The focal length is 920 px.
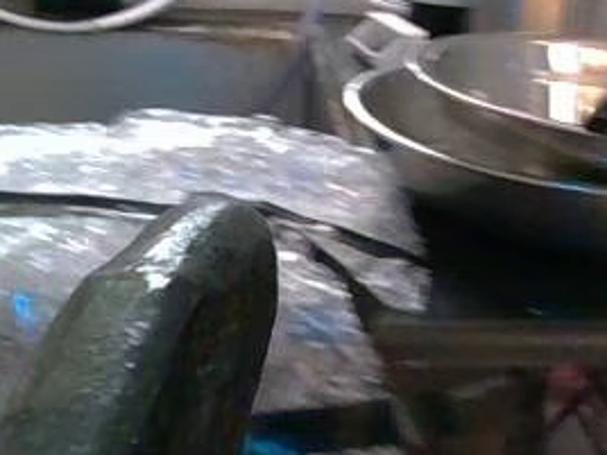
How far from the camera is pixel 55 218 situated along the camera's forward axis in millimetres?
227

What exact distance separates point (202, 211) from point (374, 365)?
12.6 centimetres

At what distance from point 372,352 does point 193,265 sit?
0.137m

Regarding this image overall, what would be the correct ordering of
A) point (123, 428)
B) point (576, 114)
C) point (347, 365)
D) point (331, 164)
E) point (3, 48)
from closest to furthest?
point (123, 428)
point (347, 365)
point (331, 164)
point (576, 114)
point (3, 48)

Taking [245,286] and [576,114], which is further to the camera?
[576,114]

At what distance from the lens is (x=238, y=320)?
8.0cm

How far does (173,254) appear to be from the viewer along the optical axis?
7.4 cm

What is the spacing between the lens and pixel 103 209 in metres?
0.231

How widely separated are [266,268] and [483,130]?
0.184 m

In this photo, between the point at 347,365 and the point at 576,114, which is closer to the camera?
the point at 347,365

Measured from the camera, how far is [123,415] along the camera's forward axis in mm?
58

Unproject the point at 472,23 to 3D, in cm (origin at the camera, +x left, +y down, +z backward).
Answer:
(-9.9, -12.0, -52.4)

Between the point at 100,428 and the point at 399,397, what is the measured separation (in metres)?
0.161

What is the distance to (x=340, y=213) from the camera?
0.835 feet

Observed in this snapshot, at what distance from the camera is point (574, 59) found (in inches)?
13.33

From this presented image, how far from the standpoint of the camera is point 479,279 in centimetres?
24.6

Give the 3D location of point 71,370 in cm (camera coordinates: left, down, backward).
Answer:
(1.5, 0.9, -6.2)

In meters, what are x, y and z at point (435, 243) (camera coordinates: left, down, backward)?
(-0.039, 0.004, -0.262)

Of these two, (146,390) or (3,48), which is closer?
(146,390)

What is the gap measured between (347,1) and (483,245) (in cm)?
44.3

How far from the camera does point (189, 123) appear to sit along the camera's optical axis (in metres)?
0.280

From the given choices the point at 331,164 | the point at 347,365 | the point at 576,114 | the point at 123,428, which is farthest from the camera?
the point at 576,114

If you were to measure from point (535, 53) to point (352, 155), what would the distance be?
0.111m
